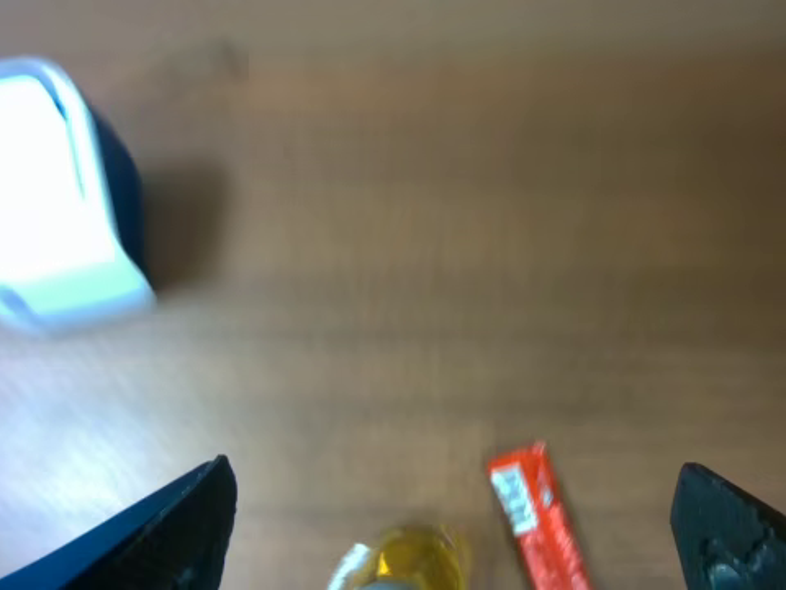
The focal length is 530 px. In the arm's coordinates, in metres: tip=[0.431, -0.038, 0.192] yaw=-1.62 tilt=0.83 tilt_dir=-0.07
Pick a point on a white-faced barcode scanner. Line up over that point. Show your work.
White-faced barcode scanner: pixel (38, 187)
Spot straight below the gripper: (445, 509)
Offset right in the image ≈ -0.215 m
Offset up in the image ≈ 0.151 m
Image right, in the arm's axes = (cos(yaw), sin(yaw)) = (cos(-1.62), sin(-1.62)) = (-0.049, -0.999)
Image up, in the arm's axes = (-sin(yaw), cos(yaw)) = (0.999, -0.049)
Move = offset right × image right + offset up × image up = -0.215 × (-0.049, -0.999) + 0.151 × (0.999, -0.049) = (0.161, 0.207) m
Target = tip + move = (0.431, -0.038) + (0.161, 0.207) = (0.592, 0.169) m
Distance to move = √(0.161² + 0.207²) = 0.262 m
Lined up already (within 0.02 m)? 0.262 ≥ 0.02, so no
